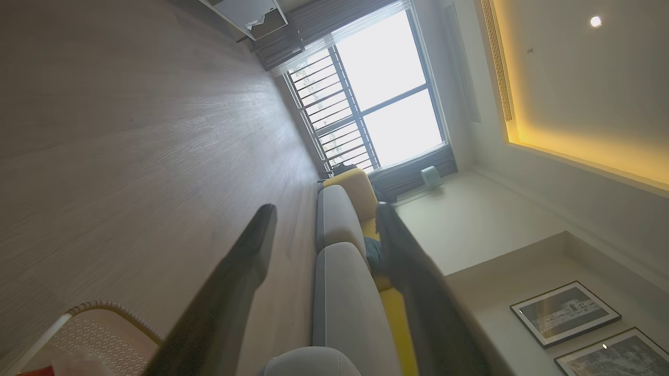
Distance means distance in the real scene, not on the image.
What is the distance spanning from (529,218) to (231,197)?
286.3 centimetres

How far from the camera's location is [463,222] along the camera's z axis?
2.927 m

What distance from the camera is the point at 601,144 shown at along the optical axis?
1.992 metres

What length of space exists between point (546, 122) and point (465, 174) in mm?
1418

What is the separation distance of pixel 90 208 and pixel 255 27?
2169 mm

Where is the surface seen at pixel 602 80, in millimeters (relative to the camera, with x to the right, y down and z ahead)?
(2024, -753, 1810)

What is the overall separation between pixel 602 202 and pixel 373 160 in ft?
8.509

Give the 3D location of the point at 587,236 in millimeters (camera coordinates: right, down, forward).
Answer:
(2202, 484, 2126)

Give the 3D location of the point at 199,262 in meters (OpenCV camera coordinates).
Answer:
(-0.420, 0.260, 0.811)

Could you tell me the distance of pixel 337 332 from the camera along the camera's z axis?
1228 mm

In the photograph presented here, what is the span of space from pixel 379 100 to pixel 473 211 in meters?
1.951

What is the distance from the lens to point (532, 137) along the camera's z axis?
275.1 centimetres

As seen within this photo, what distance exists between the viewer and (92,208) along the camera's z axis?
555 mm

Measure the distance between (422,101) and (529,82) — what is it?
1.423 meters

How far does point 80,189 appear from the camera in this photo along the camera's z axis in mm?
547

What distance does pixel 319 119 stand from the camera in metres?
3.776

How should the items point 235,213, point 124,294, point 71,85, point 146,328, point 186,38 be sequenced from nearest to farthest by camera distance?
point 146,328 < point 124,294 < point 71,85 < point 235,213 < point 186,38

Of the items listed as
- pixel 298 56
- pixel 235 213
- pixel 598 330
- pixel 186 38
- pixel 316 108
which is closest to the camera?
pixel 235 213

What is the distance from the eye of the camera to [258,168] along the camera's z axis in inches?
64.24

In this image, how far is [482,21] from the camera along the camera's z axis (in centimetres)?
262.3

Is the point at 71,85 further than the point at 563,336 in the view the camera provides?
No

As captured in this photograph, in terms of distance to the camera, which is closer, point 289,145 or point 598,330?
point 598,330

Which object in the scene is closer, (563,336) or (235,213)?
(235,213)
